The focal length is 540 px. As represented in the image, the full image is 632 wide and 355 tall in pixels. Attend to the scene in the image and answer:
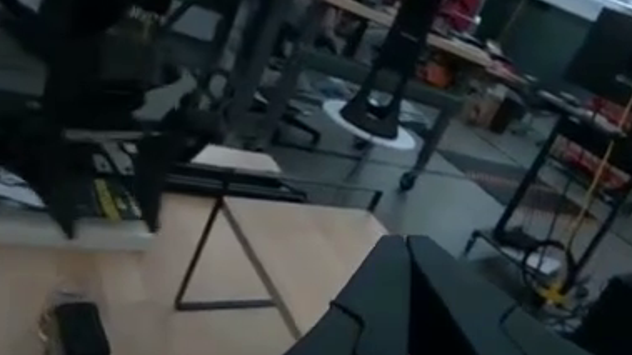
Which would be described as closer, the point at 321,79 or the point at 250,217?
the point at 250,217

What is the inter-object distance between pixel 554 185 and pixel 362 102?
6.781 ft

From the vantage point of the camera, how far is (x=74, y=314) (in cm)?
44.4

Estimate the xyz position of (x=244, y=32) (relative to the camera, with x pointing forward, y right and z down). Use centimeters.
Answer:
(308.5, -40.0, -82.2)

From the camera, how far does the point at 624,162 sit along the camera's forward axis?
2563mm

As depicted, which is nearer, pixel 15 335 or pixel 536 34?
pixel 15 335

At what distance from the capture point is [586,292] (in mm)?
2794

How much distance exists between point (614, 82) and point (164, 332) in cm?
265.1

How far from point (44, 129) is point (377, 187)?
9.682 ft

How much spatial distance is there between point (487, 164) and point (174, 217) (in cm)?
433.1

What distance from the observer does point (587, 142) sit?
2.72 m

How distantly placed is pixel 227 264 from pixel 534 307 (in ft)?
7.51

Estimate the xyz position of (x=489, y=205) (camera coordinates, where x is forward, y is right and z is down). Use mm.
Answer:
(3832, 1248, 202)

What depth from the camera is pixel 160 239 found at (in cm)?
72.1

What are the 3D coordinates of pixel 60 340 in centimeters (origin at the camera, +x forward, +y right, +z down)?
(42.3, -19.0, 12.2)

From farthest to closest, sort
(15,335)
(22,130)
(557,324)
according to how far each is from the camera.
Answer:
(557,324)
(15,335)
(22,130)

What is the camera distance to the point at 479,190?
13.281 feet

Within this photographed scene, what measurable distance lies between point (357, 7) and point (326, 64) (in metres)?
0.33

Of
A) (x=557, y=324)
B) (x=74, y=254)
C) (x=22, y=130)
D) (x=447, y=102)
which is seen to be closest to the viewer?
(x=22, y=130)

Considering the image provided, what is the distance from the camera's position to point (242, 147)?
296.6cm

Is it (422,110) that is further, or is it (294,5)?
(422,110)

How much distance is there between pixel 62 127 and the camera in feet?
1.35

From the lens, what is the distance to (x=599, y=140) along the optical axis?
2623mm
